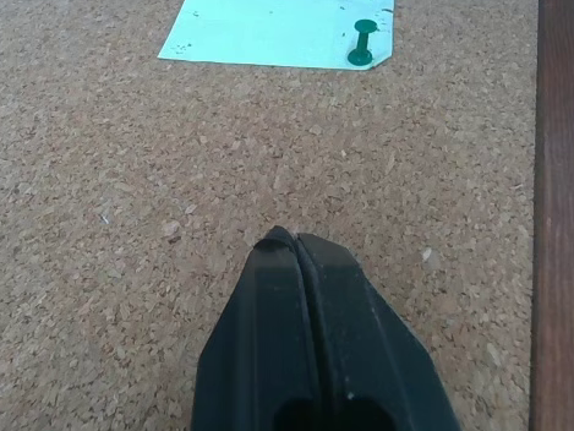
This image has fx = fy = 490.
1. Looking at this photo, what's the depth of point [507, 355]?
Approximately 96 millimeters.
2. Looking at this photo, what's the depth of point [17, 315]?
Approximately 103 millimeters.
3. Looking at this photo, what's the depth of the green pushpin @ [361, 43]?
Approximately 157 millimeters.
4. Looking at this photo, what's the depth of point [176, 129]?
Approximately 139 millimeters.
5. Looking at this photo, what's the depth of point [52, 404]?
Approximately 91 millimeters.
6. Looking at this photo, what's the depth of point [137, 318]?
Approximately 102 millimeters.
